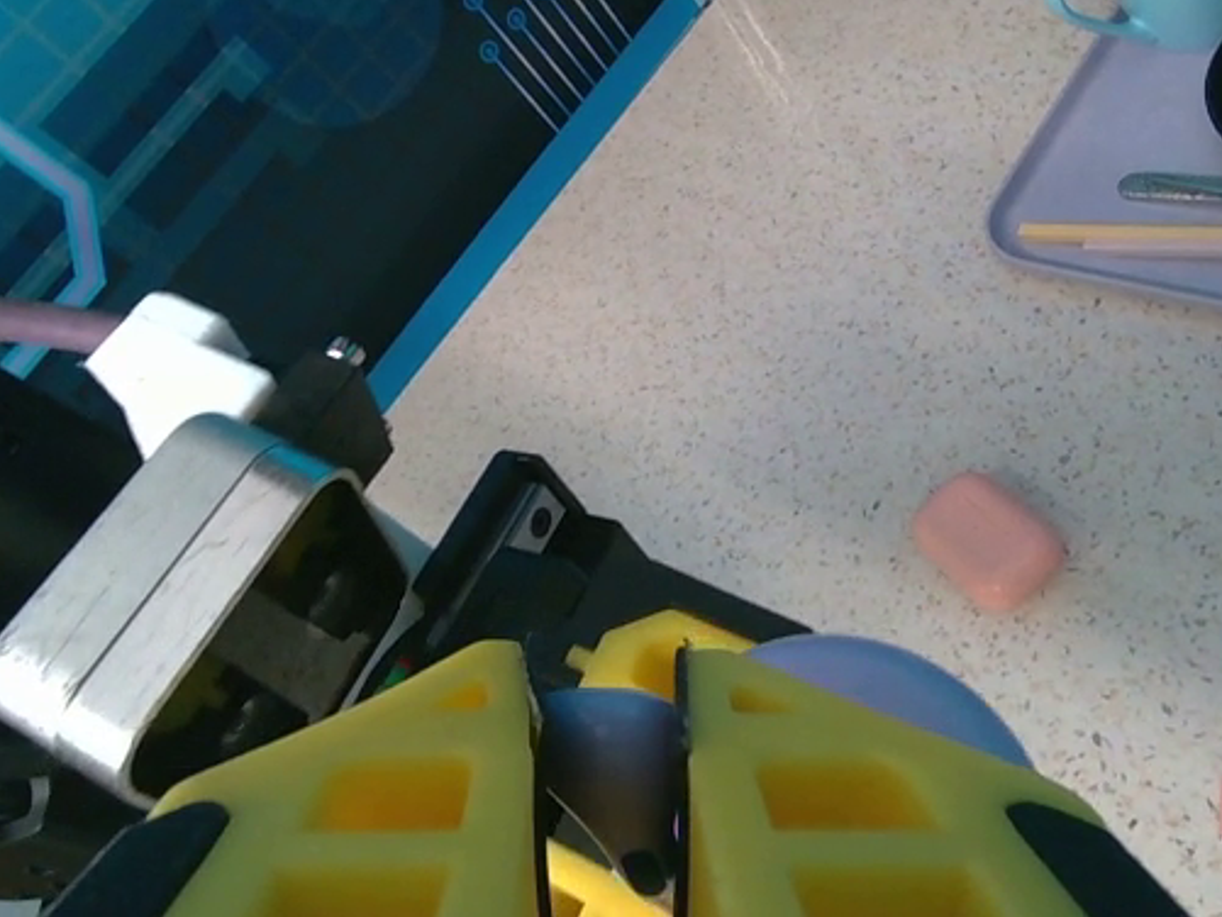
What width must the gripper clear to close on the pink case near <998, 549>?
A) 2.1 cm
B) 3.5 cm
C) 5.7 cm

C) 5.7 cm

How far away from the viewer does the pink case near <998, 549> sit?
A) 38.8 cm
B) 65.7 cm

A) 38.8 cm

